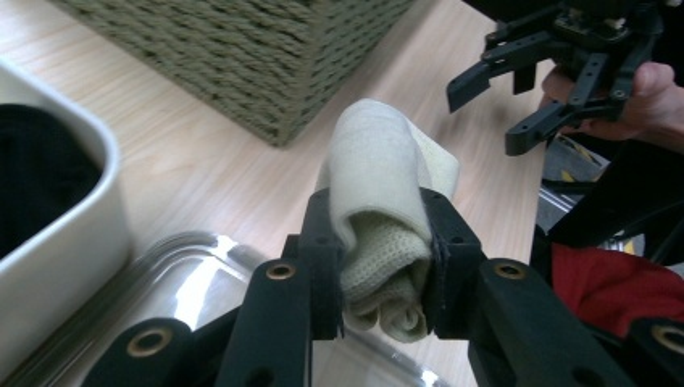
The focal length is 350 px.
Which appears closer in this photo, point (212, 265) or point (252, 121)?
point (212, 265)

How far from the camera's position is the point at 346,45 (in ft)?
0.795

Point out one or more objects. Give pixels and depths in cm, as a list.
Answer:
- rolled pale cream cloth (375,152): 9.5 cm

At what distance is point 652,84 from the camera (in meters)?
0.238

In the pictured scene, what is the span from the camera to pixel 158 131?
22.1 cm

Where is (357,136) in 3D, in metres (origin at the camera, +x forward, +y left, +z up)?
(0.103, -0.004, 0.017)

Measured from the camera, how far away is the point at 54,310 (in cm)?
13.7

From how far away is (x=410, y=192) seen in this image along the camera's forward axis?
0.286 feet

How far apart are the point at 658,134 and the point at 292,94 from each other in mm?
317

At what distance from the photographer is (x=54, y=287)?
0.126m

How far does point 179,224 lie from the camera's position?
0.641 feet

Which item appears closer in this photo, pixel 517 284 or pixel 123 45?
pixel 517 284

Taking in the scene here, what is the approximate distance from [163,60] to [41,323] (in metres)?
0.170

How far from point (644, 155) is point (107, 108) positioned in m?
0.533

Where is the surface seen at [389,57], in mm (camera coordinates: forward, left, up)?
(344, -46, 135)

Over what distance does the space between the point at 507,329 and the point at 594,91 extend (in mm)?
237

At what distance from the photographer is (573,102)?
0.724ft

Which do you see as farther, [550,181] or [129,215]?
[550,181]
